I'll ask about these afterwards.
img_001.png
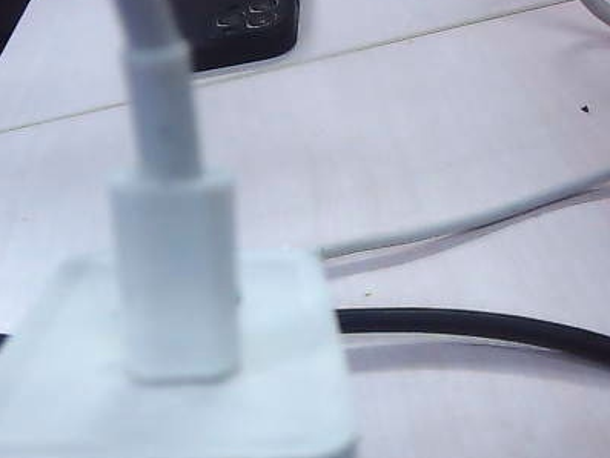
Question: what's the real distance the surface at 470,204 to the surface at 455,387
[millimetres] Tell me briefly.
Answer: Around 78 mm, point to point.

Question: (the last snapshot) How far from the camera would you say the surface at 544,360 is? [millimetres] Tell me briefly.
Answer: Roughly 190 mm.

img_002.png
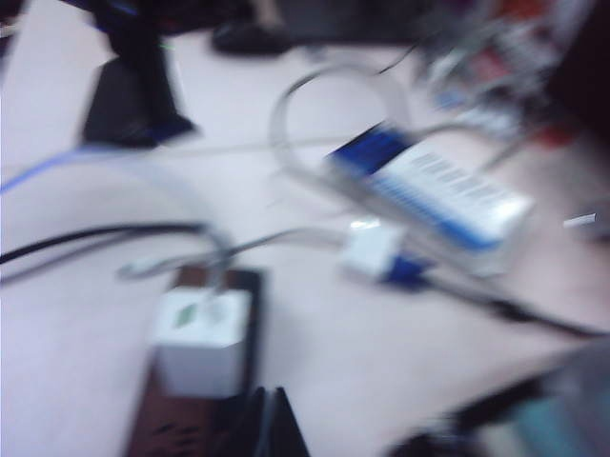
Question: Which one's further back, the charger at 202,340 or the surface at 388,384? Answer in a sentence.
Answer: The surface at 388,384 is further.

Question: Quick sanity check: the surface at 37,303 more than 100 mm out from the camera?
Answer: Yes.

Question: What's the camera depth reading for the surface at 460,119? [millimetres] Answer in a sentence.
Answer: I'd estimate 576 mm.

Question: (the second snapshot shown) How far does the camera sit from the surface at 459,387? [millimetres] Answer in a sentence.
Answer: It's roughly 335 mm from the lens.

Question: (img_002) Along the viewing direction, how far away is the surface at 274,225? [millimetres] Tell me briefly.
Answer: Around 425 mm.

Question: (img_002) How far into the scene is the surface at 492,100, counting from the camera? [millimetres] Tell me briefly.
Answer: 606 mm or so.

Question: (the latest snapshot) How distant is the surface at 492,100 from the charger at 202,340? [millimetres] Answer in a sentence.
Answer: I get 541 mm.

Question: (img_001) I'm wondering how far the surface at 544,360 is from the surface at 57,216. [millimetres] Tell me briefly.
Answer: 200 mm or so.

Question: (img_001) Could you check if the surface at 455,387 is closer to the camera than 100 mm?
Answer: No.

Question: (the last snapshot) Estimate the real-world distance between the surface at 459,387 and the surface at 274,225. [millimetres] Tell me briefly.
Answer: Roughly 215 mm in a straight line.

